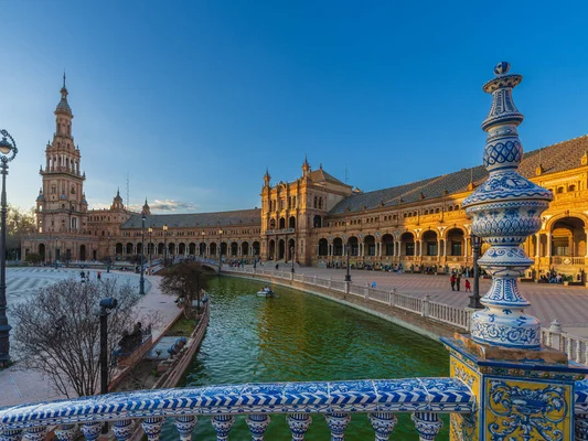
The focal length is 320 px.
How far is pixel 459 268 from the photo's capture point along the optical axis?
34.9 metres

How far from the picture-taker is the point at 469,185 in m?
40.1

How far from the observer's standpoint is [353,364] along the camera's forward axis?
12.0 meters

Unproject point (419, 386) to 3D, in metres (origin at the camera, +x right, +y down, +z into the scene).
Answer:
(0.87, 1.16, 2.24)

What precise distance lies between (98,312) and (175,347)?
489 cm

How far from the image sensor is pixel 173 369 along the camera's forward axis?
393 inches

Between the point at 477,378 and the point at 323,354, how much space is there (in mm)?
11864

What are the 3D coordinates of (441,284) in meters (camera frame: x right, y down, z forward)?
(12.44, 5.47, 27.19)

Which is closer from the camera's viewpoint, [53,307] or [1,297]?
[53,307]

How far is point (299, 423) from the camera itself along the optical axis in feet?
7.32

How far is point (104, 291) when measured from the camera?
1020 centimetres

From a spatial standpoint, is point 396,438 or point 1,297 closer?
point 396,438

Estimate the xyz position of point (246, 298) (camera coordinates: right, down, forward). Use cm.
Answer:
(-404, 659, 2670)

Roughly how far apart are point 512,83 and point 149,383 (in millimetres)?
10556

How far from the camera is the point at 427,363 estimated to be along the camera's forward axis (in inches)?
471

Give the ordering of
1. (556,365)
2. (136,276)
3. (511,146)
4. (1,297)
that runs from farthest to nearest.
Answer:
(136,276)
(1,297)
(511,146)
(556,365)

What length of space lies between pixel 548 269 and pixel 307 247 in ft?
125

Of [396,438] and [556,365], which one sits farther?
[396,438]

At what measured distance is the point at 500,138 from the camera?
2.36 m

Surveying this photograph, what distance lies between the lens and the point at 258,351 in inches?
531

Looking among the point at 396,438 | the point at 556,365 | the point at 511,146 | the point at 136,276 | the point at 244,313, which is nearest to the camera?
the point at 556,365

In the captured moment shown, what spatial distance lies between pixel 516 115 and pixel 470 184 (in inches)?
1649

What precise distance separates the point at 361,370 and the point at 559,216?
84.2 feet
